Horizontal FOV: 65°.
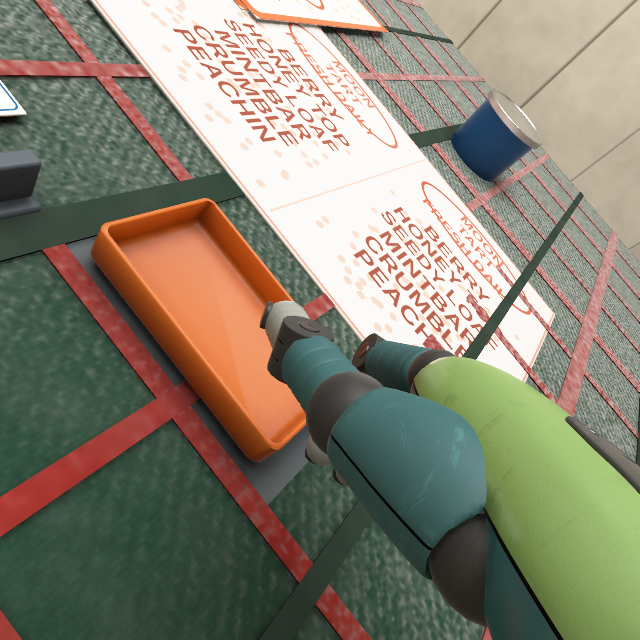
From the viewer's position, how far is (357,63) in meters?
0.665

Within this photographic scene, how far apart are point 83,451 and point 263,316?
103 mm

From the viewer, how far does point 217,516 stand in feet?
0.752

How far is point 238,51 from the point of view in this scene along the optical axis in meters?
0.469

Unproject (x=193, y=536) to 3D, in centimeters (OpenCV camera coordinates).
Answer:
(-5.5, 9.5, 21.8)

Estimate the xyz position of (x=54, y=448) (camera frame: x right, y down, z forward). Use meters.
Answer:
(-0.109, 0.053, 0.204)

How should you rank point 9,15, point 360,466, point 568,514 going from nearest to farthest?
point 568,514, point 360,466, point 9,15

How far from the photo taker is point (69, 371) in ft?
0.734

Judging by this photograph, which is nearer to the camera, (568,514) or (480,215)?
(568,514)

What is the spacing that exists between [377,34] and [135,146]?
616 millimetres

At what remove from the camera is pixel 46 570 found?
0.181 metres

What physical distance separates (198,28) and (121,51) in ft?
0.345

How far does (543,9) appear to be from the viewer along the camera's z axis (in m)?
1.562

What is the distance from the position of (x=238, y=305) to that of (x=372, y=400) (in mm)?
192

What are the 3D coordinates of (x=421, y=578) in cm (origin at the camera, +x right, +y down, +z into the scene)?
(5.7, 14.5, 28.0)

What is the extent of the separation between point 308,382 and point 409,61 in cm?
83.2

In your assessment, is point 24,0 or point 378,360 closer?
point 378,360

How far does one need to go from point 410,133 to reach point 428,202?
0.469 feet

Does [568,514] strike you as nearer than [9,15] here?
Yes

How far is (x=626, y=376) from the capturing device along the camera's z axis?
2.112ft

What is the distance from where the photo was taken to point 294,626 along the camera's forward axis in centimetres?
22.1

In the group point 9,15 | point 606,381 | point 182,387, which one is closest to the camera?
point 182,387

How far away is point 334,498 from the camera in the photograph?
273 millimetres
